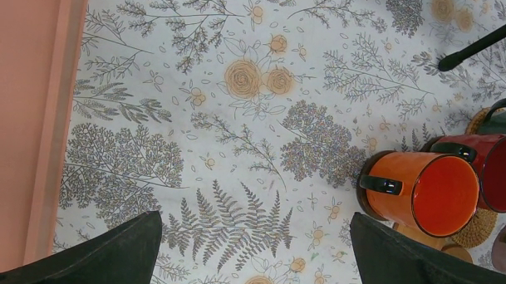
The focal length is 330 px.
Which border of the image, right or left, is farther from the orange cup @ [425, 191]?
Left
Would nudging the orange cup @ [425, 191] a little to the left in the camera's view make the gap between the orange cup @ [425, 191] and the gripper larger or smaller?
Smaller
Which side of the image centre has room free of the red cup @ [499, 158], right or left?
Left
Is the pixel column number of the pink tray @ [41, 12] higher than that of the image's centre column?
No
